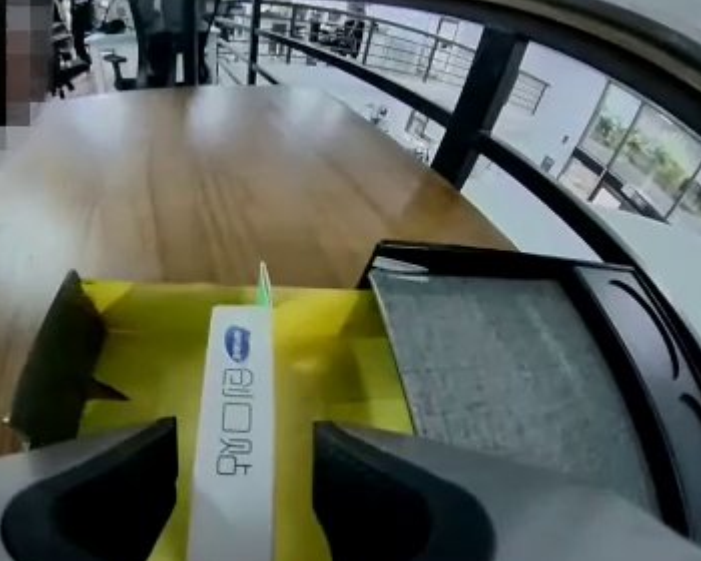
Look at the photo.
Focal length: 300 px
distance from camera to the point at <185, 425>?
around 127 mm
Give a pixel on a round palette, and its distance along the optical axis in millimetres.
no round palette visible
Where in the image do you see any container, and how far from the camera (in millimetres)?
<369, 339>, 194 mm
